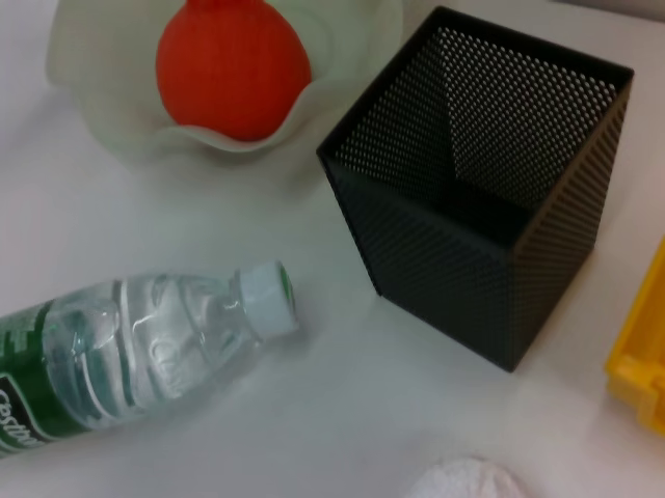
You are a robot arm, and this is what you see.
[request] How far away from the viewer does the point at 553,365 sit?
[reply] 260 millimetres.
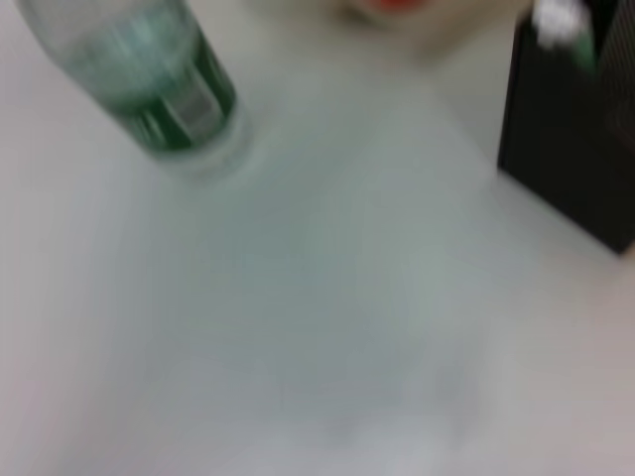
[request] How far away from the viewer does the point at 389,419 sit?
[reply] 253 millimetres.
